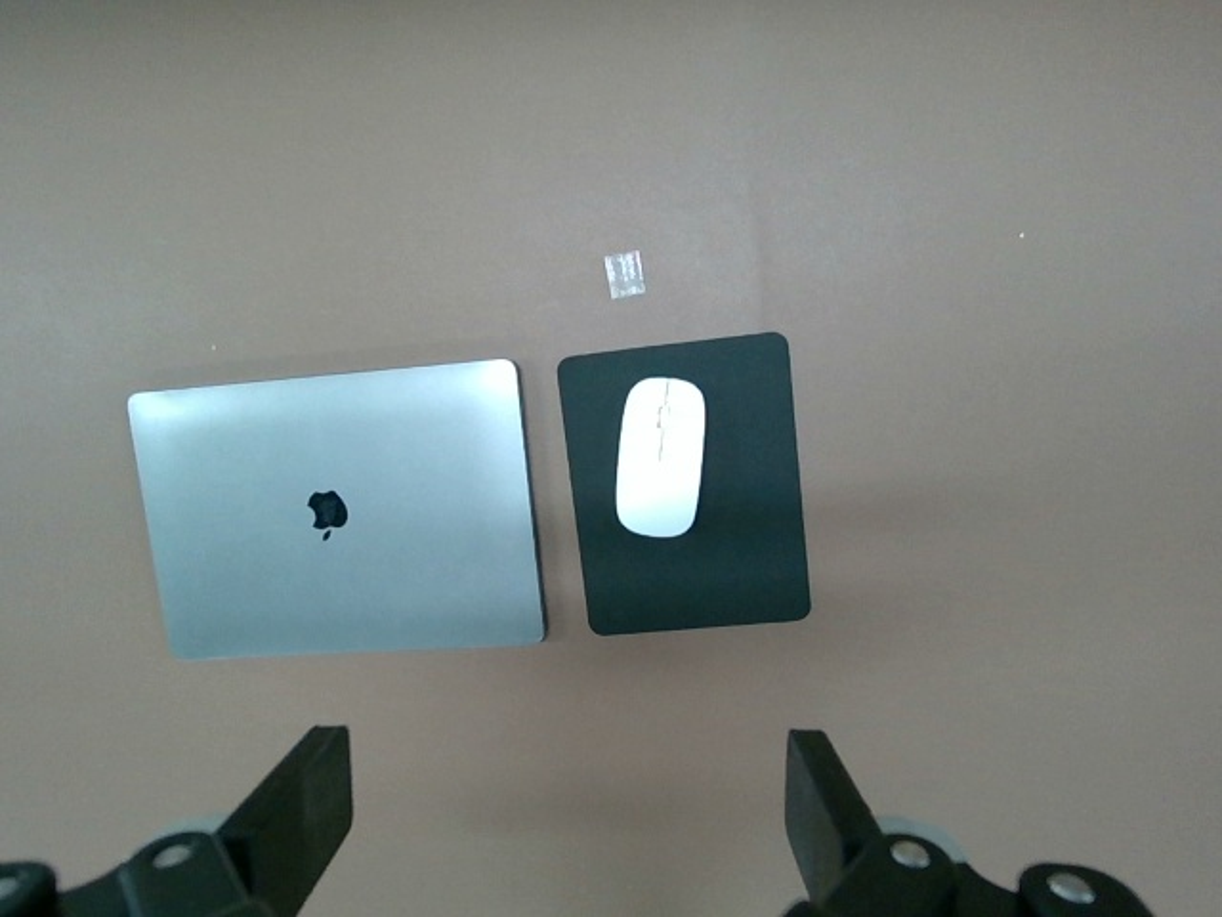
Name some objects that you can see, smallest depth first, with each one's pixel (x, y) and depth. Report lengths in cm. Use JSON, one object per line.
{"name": "white computer mouse", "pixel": [661, 442], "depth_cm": 50.9}
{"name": "clear tape piece", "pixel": [625, 276], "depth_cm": 51.5}
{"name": "black mouse pad", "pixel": [741, 560], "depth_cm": 53.3}
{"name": "silver laptop", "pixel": [392, 509], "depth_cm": 54.6}

